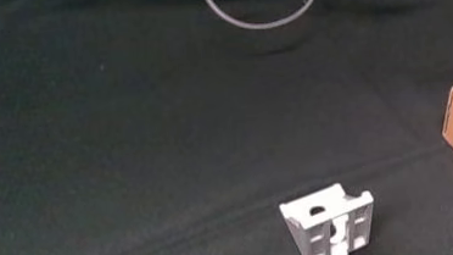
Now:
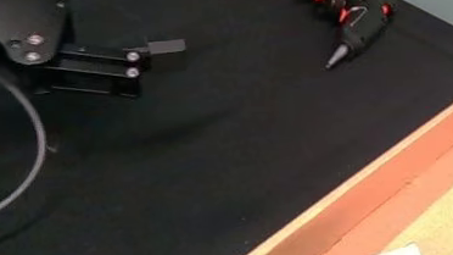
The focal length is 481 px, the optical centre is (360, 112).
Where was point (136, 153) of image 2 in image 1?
[366, 17]
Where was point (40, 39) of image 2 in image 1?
out of view
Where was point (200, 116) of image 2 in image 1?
[415, 1]
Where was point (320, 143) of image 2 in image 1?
out of view
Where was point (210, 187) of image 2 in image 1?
[422, 51]
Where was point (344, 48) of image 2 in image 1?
out of view
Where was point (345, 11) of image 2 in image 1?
out of view
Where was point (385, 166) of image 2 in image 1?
out of view
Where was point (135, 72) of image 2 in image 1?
out of view
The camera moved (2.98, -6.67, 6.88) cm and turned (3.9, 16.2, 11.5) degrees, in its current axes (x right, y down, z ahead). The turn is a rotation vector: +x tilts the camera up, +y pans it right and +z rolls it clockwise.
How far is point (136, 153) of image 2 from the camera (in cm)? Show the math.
In image 1: (366, 17)
Lens distortion: small
Corrected for the turn = (366, 17) rotated by (-3.9, -16.2, -11.5) degrees = (212, 62)
Shift in y = 62 - 153 = -91 px
Pixels from centre = 62 - 112 = -50 px
Depth = (focal length * move down - pixels from centre * move ahead) / shift = (481 * (-6.67) - (-50) * 6.88) / (-91) = (-3208.27 - (-344)) / (-91) = -2864.27 / (-91) = 31.5 cm
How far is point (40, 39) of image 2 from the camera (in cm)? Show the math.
In image 1: out of view, so can't triangulate
Depth ~ 22.3 cm
